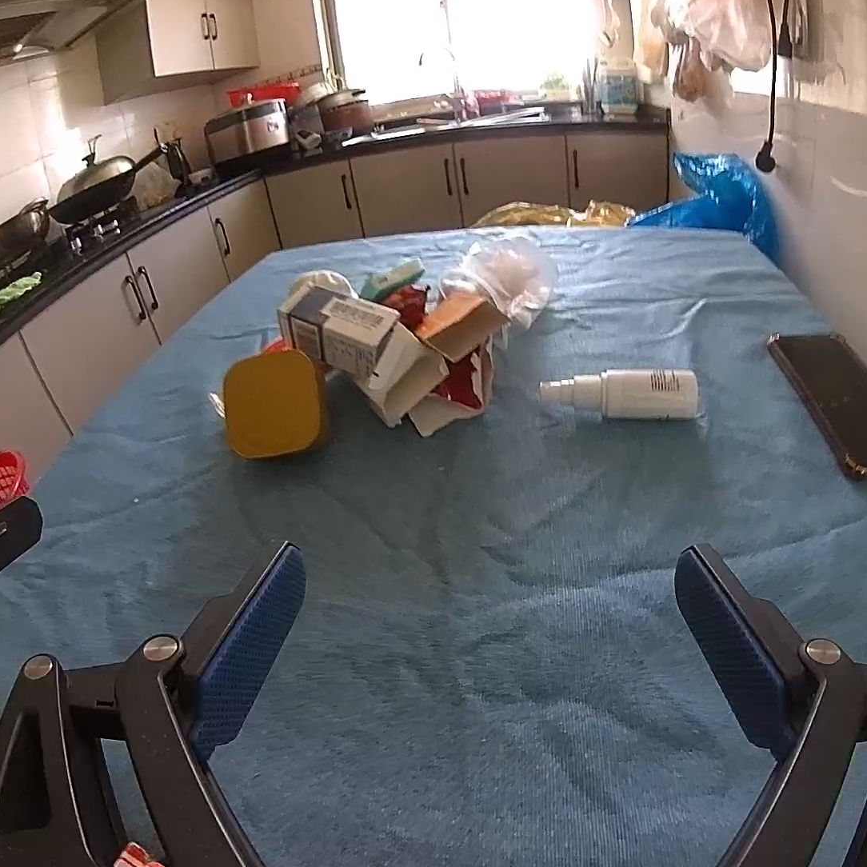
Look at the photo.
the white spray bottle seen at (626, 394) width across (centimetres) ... 3.1
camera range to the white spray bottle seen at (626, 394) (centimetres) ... 29.1
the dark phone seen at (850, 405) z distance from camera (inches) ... 11.0
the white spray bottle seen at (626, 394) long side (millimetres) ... 102
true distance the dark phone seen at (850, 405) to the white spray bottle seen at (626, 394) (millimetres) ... 173
